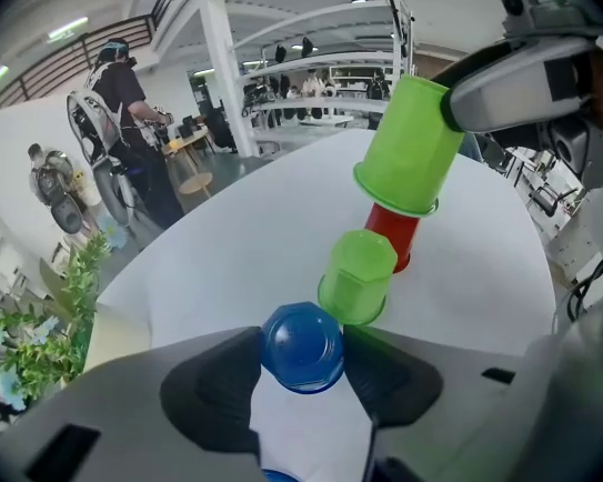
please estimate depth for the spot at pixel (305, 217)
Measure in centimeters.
26.9 centimeters
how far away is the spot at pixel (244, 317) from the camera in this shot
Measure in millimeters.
173 millimeters
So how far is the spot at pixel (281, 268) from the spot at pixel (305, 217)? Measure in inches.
3.9 inches
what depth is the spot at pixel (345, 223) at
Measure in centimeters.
25.0 centimeters
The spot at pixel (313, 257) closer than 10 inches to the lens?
yep
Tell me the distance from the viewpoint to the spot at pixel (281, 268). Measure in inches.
8.3 inches
